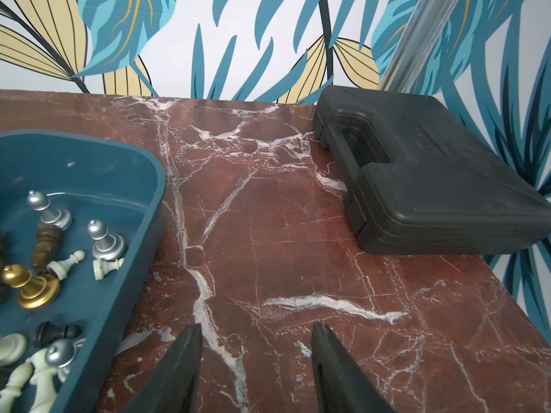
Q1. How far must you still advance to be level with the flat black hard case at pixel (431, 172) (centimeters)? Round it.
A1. Approximately 16 cm.

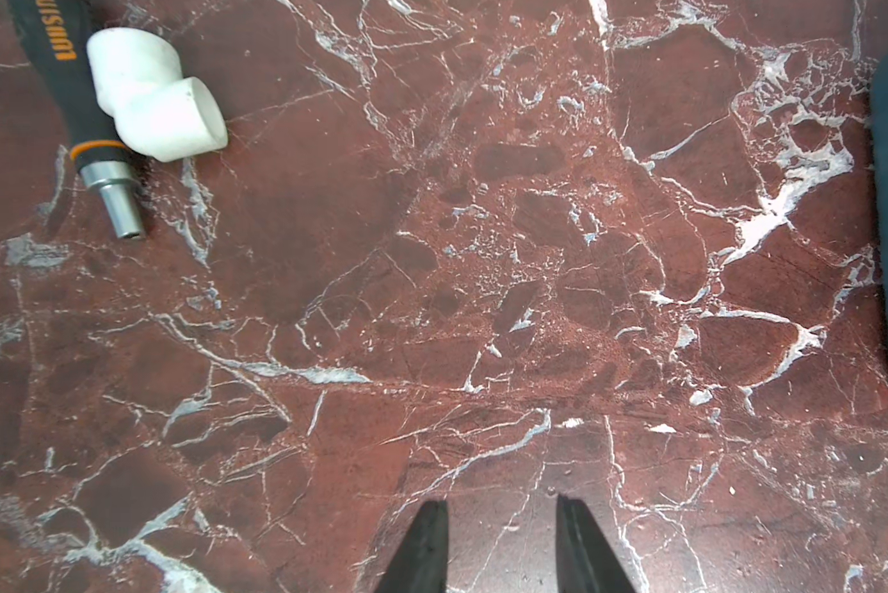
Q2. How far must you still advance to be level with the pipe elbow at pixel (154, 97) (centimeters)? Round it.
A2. Approximately 16 cm.

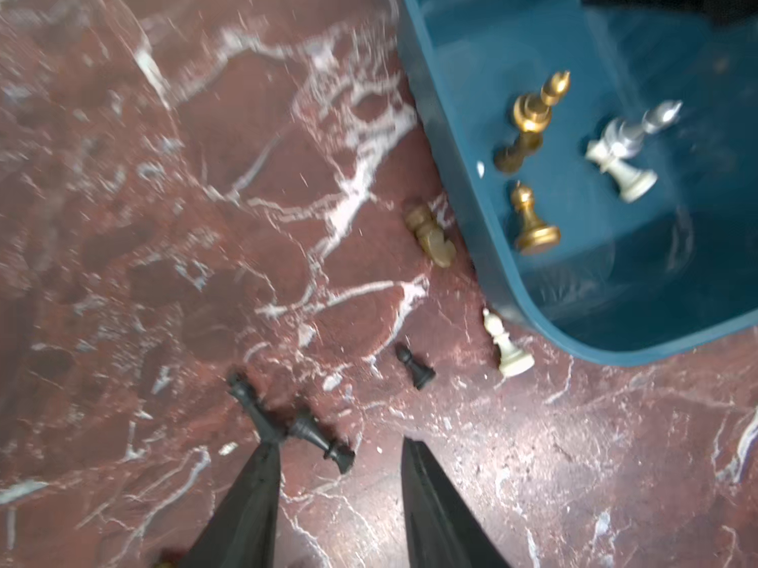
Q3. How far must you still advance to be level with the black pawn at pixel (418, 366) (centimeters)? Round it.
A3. Approximately 10 cm.

